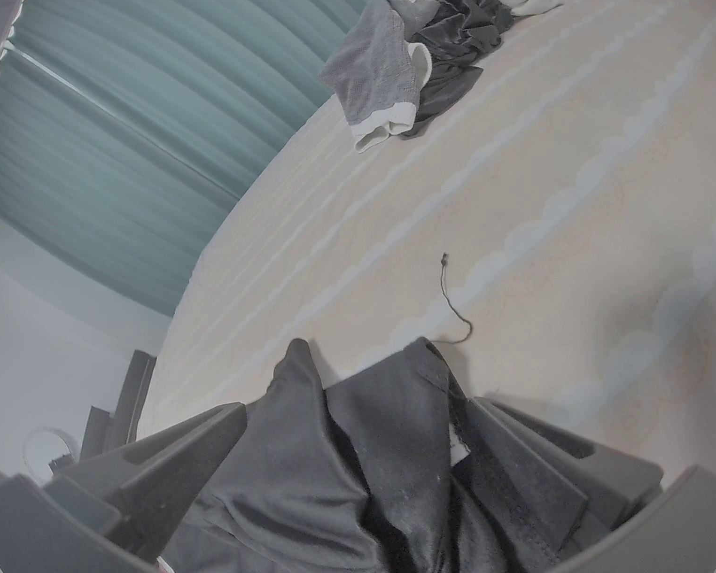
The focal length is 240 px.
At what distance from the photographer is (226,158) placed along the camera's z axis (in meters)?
1.269

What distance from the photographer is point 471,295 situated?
12.2 cm

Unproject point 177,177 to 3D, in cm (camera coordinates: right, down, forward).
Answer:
(-114.9, -69.4, 124.1)

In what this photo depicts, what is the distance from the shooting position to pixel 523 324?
98 millimetres

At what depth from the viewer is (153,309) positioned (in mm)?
1949

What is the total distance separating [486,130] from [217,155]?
1.586 metres

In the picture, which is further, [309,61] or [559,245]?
[309,61]

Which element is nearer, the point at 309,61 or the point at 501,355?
the point at 501,355

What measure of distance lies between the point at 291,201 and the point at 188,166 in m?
1.354

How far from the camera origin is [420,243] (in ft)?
0.540

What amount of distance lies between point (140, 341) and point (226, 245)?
2023 mm

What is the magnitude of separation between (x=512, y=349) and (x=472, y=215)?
8.7 centimetres

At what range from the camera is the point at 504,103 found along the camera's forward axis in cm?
16.3

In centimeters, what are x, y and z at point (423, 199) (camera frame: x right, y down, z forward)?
(5.2, -6.8, 18.2)

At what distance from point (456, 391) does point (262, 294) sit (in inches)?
10.87

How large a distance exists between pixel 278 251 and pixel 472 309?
11.66 inches

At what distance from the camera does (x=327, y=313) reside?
0.199m

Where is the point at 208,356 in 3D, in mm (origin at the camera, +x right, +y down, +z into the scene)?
(-257, 122, 370)

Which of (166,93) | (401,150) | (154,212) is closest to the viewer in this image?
(401,150)

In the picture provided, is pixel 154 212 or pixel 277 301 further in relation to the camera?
pixel 154 212

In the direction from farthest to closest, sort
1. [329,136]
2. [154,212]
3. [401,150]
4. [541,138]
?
[154,212] → [329,136] → [401,150] → [541,138]

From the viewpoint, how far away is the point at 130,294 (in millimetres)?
1736

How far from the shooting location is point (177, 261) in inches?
66.03
